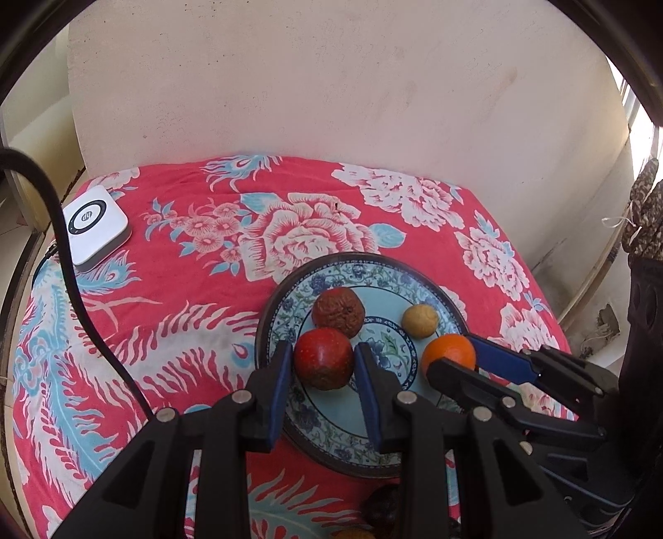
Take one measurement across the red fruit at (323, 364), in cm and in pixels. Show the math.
Actual span ≈ 3.1 cm
Opposite edges: (323, 327), (323, 390)
Apparent span = 390 - 327 = 63 px
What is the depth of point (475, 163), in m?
0.31
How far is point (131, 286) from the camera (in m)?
0.14
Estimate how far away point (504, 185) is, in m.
0.37
